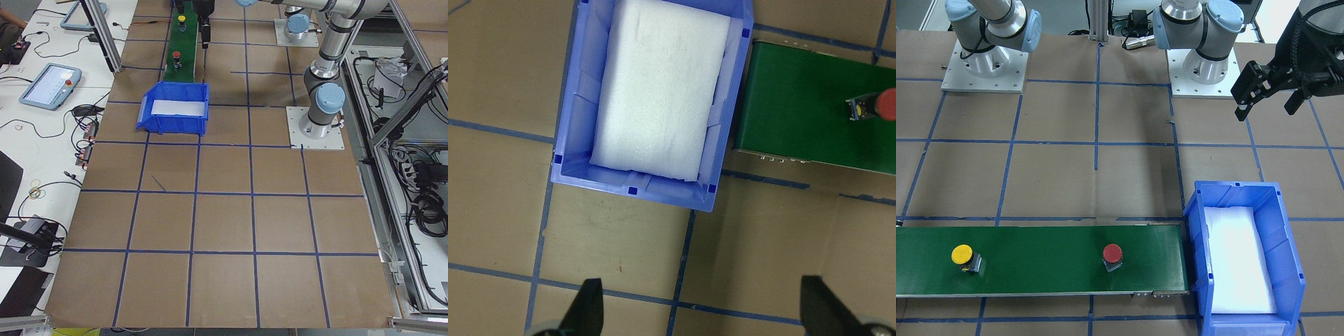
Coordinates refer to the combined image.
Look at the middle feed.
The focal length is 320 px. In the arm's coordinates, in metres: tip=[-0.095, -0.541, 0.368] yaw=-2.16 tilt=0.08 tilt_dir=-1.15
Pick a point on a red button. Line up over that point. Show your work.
Red button: at (886, 105)
Going straight down, the gripper lands at: (677, 207)
Gap right in the picture ~ 0.258 m
Gap up in the picture ~ 0.120 m
Picture right, in the arm's axes = (cos(yaw), sin(yaw)) = (cos(-2.16), sin(-2.16)) = (-0.556, -0.831)
Picture up, in the arm's axes = (-sin(yaw), cos(yaw)) = (0.831, -0.556)
Move = gap right * picture right + gap up * picture up = 0.258 * (-0.556, -0.831) + 0.120 * (0.831, -0.556) = (-0.044, -0.281) m
New position = tip + move = (-0.095, -0.541) + (-0.044, -0.281) = (-0.139, -0.822) m
Length of the move = sqrt((-0.044)**2 + (-0.281)**2) = 0.284 m
Lined up to begin with (within 0.02 m)? 0.284 >= 0.02, so no
